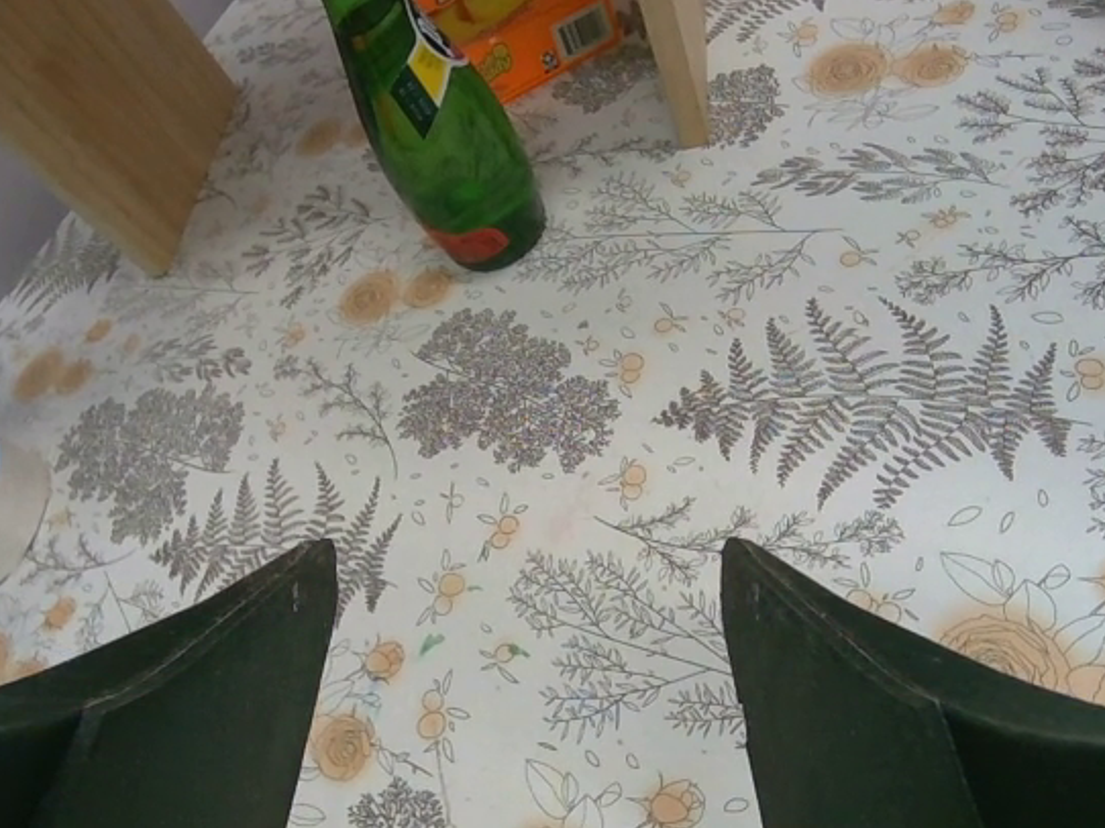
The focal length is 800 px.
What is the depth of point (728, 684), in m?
0.293
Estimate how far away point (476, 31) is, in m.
0.489
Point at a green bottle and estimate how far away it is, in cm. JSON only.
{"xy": [453, 158], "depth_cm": 37.5}
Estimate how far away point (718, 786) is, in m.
0.279
